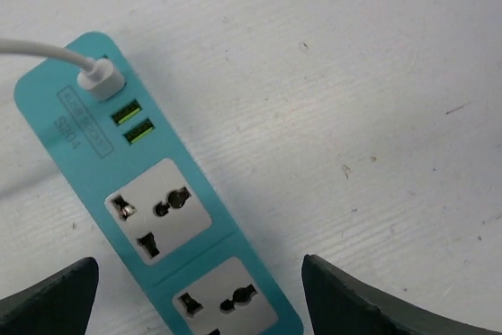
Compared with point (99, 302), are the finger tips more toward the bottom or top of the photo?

top

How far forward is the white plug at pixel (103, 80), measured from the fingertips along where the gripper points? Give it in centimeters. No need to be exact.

5 cm

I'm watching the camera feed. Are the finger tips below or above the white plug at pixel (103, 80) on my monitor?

below

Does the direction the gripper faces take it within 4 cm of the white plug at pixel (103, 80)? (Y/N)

N

